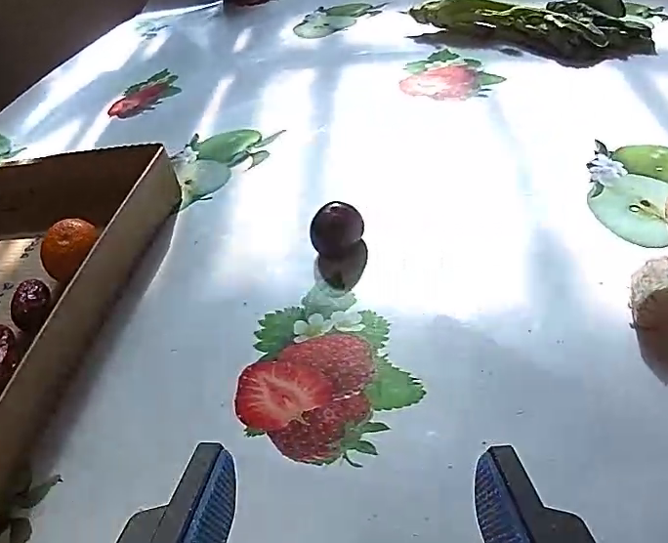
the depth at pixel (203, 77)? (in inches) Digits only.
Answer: 19.4
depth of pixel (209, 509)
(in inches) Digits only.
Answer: 3.8
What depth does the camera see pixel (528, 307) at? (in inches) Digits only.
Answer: 9.3
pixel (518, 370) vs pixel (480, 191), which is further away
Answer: pixel (480, 191)
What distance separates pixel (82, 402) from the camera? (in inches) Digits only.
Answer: 9.8
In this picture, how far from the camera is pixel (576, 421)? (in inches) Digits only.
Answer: 7.6
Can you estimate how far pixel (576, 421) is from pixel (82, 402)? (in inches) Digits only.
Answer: 8.1
